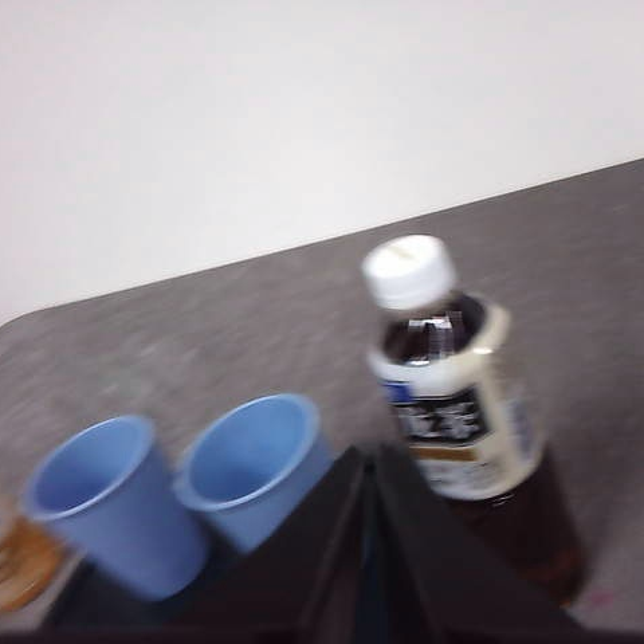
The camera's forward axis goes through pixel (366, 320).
> How is the blue cup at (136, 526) positioned relative to the camera? Give its x, y, z in centimeters, where the axes are x right, y down, z forward.
[-13.9, 12.5, 36.7]
> Give the position of the bottle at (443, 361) in the camera frame (x right, y down, z forward), in centimeters.
[3.0, 1.6, 23.6]
